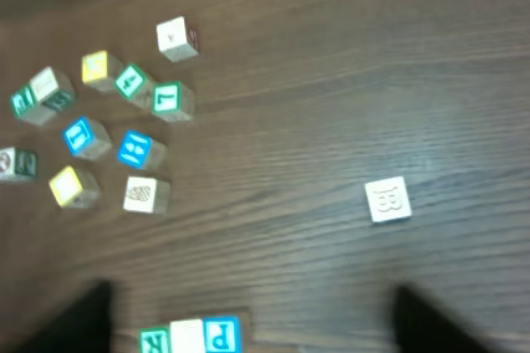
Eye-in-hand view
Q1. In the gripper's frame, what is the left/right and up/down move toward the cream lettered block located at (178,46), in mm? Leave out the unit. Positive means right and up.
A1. (-88, +1)

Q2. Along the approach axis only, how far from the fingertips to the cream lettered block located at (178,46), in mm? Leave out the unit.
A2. 333

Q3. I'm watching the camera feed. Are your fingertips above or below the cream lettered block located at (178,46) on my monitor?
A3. below

